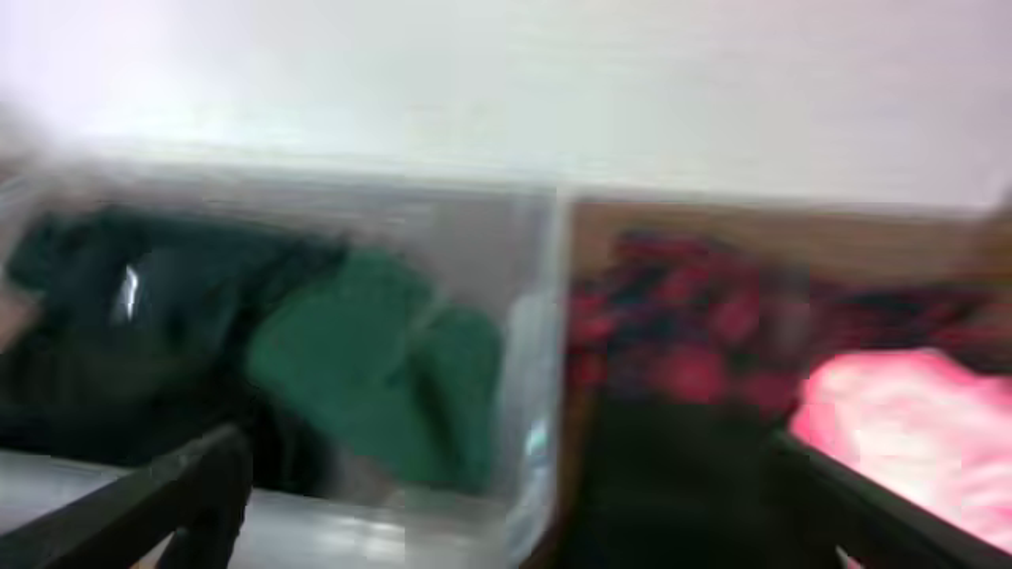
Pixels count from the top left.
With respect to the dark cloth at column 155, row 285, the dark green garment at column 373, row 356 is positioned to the right in the frame.
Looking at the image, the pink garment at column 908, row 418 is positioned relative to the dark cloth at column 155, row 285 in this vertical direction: down.
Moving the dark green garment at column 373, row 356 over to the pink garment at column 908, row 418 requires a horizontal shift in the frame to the right.
